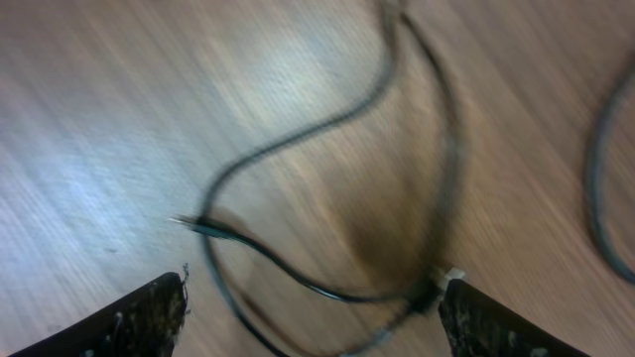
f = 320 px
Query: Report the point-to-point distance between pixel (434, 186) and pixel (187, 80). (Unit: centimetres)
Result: The segment joining pixel (434, 186) and pixel (187, 80) has a length of 13.5 cm.
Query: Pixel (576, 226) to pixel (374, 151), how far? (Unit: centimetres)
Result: From pixel (576, 226) to pixel (374, 151) it is 10.7 cm.
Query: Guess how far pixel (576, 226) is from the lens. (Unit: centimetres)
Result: In this image, the depth of pixel (576, 226) is roughly 15.7 cm.
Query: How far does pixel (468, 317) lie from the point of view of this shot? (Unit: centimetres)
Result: The image puts pixel (468, 317) at a depth of 8.2 cm.
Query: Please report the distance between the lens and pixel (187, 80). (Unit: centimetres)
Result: The depth at pixel (187, 80) is 16.2 cm.
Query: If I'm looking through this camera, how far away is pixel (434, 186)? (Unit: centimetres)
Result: The estimated depth of pixel (434, 186) from the camera is 16.0 cm.
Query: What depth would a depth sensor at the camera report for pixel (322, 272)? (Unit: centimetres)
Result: As far as I can tell, pixel (322, 272) is 16.6 cm from the camera.
